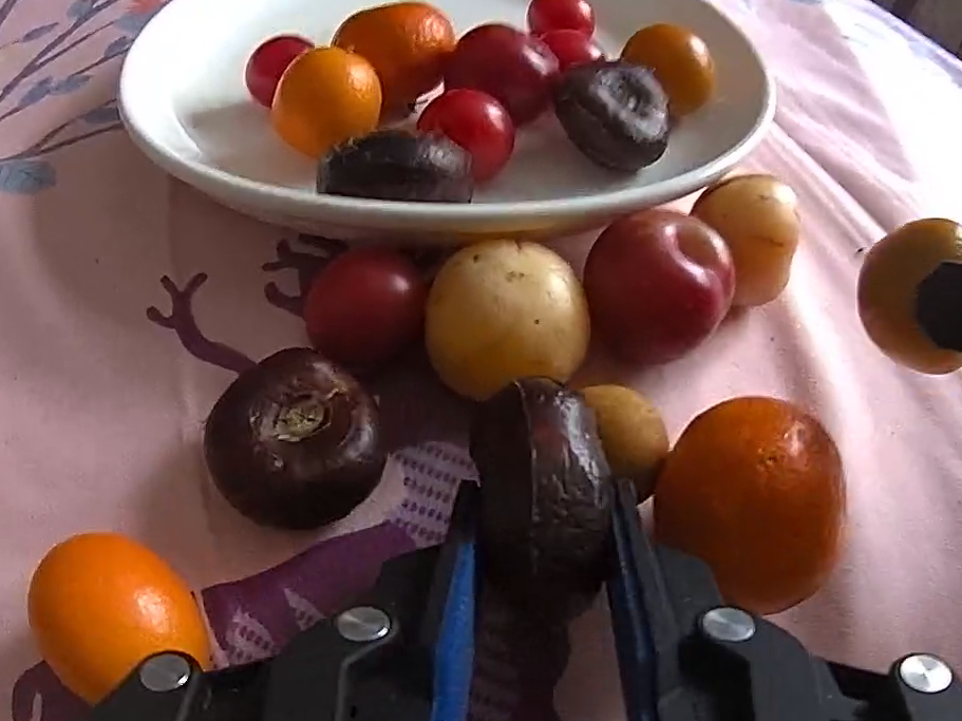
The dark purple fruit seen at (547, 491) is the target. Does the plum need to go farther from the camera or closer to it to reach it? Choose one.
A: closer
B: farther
A: closer
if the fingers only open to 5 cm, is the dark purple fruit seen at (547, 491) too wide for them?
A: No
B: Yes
A: No
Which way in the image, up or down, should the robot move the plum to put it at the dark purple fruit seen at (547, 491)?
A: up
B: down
B: down
